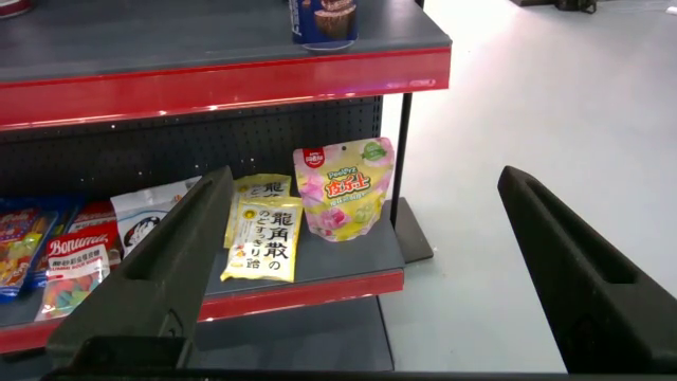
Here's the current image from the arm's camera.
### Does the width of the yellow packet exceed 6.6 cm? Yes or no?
yes

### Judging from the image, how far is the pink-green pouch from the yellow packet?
18.0 cm

